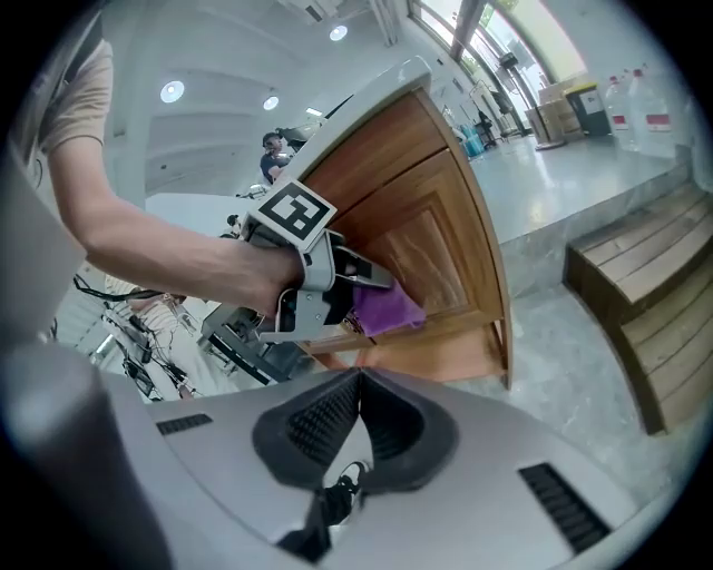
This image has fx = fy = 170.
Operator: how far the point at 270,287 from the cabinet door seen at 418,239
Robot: about 7.6 inches
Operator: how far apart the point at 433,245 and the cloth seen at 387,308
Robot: about 4.4 inches
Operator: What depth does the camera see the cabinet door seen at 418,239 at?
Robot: about 8.8 inches
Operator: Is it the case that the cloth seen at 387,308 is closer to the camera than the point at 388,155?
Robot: no
